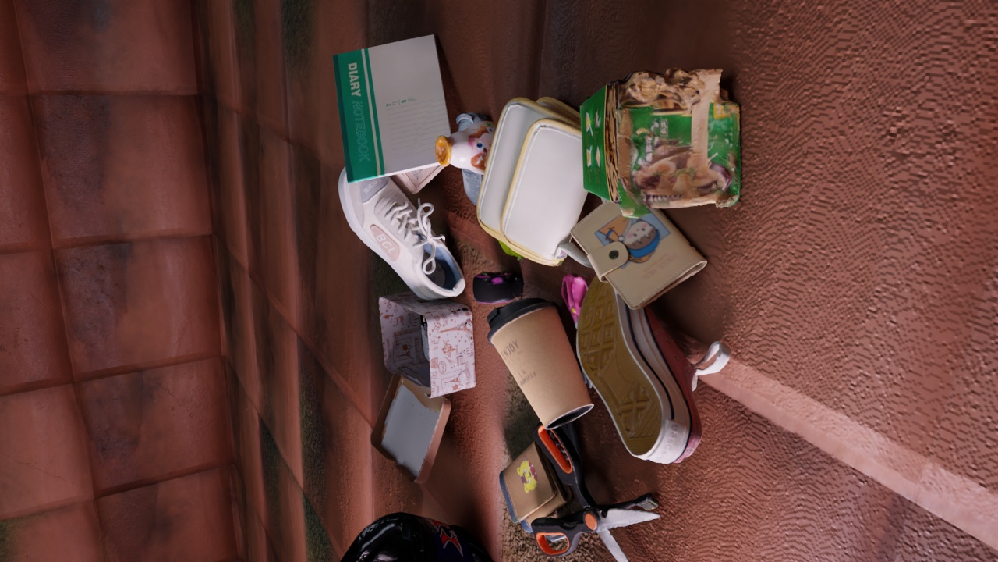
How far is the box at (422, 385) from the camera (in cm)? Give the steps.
Edges: (428, 300), (418, 482)
Actual size ≈ 28.1 cm
Size in pixels = √((428 - 418)² + (482 - 300)²) = 182 px
Focal length ≈ 720 px
Depth = focal length × actual size / size in pixels = 720 × 28.1 / 182 = 111.2 cm
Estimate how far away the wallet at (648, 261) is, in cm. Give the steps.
Edges: (595, 208), (670, 289)
Actual size ≈ 10.5 cm
Size in pixels = √((670 - 595)² + (289 - 208)²) = 110 px
Depth = focal length × actual size / size in pixels = 720 × 10.5 / 110 = 68.7 cm
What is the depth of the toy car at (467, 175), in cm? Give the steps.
Edges: (484, 114), (472, 203)
Actual size ≈ 11.9 cm
Size in pixels = √((484 - 472)² + (203 - 114)²) = 90 px
Depth = focal length × actual size / size in pixels = 720 × 11.9 / 90 = 95.2 cm
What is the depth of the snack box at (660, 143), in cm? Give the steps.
Edges: (582, 143), (740, 143)
Actual size ≈ 13.9 cm
Size in pixels = 740 - 582 = 158 px
Depth = focal length × actual size / size in pixels = 720 × 13.9 / 158 = 63.3 cm
